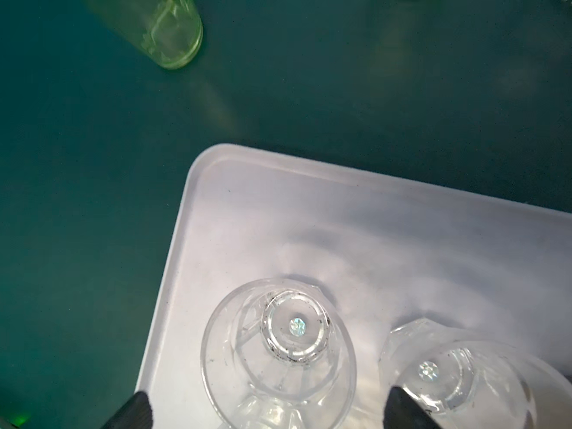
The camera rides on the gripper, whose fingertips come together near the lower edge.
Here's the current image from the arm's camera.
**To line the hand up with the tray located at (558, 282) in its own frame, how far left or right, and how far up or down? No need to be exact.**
8 inches to the right, 1 inch down

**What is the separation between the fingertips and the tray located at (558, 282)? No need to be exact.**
about 9 inches

